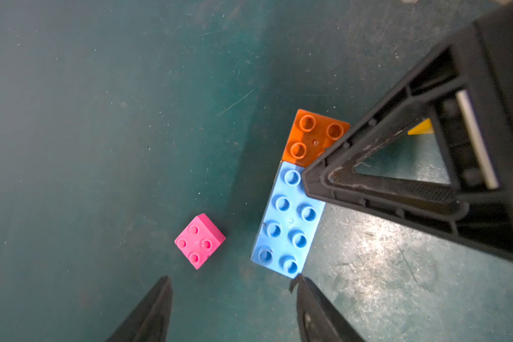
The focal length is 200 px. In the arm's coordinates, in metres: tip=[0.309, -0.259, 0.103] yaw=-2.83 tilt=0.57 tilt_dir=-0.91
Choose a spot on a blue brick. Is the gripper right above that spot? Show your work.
Blue brick: pixel (289, 227)
Spot straight below the gripper: (256, 242)
Gap right in the image ≈ 0.026 m
Gap up in the image ≈ 0.022 m
Image right, in the arm's axes = (cos(yaw), sin(yaw)) = (cos(-2.83), sin(-2.83)) = (-0.952, -0.307)
Image up, in the arm's axes = (-sin(yaw), cos(yaw)) = (0.307, -0.952)
Move = gap right * image right + gap up * image up = 0.026 * (-0.952, -0.307) + 0.022 * (0.307, -0.952) = (-0.018, -0.029) m
New position = tip + move = (0.309, -0.259) + (-0.018, -0.029) = (0.291, -0.288) m
Length of the move = sqrt((-0.018)^2 + (-0.029)^2) = 0.034 m
Lined up (within 0.02 m)? 0.034 >= 0.02, so no
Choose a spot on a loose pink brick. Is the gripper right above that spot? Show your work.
Loose pink brick: pixel (199, 240)
Spot straight below the gripper: (256, 242)
Gap right in the image ≈ -0.046 m
Gap up in the image ≈ 0.003 m
Image right, in the arm's axes = (cos(yaw), sin(yaw)) = (cos(-2.83), sin(-2.83)) = (-0.952, -0.307)
Image up, in the arm's axes = (-sin(yaw), cos(yaw)) = (0.307, -0.952)
Move = gap right * image right + gap up * image up = -0.046 * (-0.952, -0.307) + 0.003 * (0.307, -0.952) = (0.045, 0.011) m
New position = tip + move = (0.309, -0.259) + (0.045, 0.011) = (0.354, -0.248) m
Length of the move = sqrt(0.045^2 + 0.011^2) = 0.046 m
Lined up (within 0.02 m)? 0.046 >= 0.02, so no
